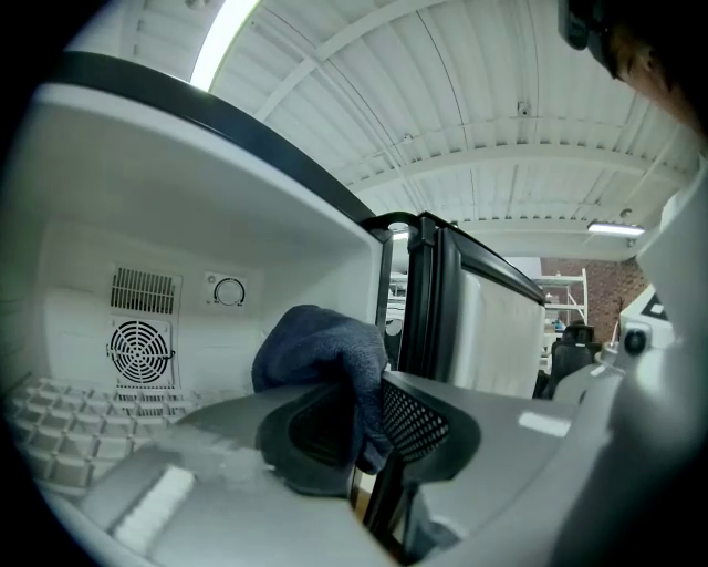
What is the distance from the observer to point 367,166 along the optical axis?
1.906 meters

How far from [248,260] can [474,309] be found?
271 mm

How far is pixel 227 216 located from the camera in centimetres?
9.2

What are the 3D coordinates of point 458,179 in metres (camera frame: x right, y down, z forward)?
(1.290, -1.429, 1.782)

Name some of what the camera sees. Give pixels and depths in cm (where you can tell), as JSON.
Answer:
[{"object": "cloth", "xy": [315, 349], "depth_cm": 8.8}, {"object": "dial", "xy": [229, 291], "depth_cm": 21.1}, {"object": "round fan grille", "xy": [138, 353]}]

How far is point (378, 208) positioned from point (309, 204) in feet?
10.009

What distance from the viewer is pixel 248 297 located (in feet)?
0.767

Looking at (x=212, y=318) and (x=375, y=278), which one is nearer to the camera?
(x=375, y=278)

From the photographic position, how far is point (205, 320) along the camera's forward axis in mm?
183

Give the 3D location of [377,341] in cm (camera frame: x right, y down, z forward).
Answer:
(1.1, 3.3, 10.3)

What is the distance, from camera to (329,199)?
9.5cm

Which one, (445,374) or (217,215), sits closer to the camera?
(217,215)

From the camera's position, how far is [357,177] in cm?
214.0

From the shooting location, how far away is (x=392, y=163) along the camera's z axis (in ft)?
5.487

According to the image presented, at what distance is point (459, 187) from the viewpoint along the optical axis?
191.0 cm

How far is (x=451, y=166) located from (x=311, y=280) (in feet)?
6.953

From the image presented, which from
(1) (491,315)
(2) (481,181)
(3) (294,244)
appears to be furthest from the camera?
(2) (481,181)

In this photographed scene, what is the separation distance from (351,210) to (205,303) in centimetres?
23.4
